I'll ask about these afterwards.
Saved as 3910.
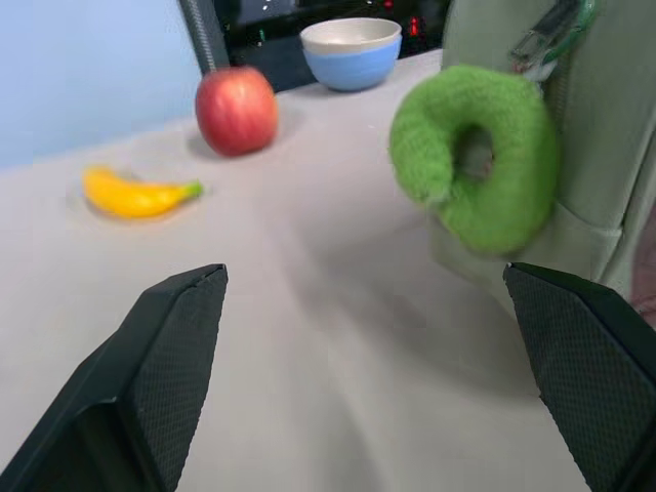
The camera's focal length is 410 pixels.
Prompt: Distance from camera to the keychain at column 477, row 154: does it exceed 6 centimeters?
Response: Yes.

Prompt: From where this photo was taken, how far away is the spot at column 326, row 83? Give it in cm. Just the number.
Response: 52.5

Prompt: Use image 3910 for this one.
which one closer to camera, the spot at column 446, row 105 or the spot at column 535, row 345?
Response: spot at column 535, row 345

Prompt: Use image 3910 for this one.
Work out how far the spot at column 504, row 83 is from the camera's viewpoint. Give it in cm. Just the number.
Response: 12.1

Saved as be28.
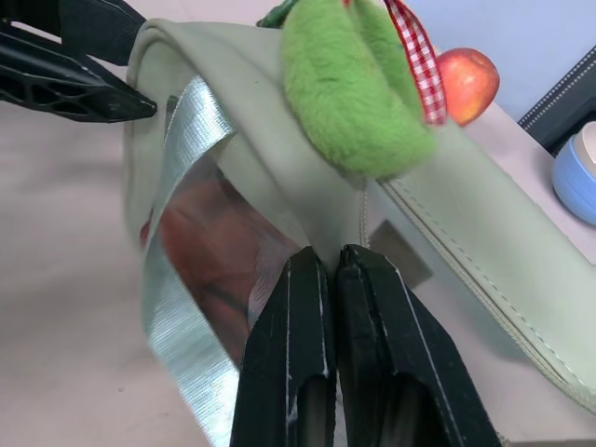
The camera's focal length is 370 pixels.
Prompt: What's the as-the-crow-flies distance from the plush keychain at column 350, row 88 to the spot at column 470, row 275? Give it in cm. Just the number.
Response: 6.8

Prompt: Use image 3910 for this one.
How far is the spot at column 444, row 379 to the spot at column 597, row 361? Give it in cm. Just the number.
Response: 12.6

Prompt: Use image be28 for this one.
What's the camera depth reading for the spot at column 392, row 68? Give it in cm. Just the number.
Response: 10.4

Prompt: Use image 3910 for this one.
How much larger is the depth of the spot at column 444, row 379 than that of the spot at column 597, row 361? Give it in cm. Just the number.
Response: 11.9

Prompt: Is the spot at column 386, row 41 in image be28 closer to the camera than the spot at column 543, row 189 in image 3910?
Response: Yes.

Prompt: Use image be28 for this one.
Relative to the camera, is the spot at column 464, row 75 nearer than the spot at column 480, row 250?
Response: No.

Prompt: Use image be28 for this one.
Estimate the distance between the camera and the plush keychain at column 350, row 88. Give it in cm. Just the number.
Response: 9.0

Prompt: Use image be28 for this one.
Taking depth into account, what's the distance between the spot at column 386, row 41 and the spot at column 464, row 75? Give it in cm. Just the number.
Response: 34.0

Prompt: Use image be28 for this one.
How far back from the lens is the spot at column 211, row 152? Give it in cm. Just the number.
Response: 10.1

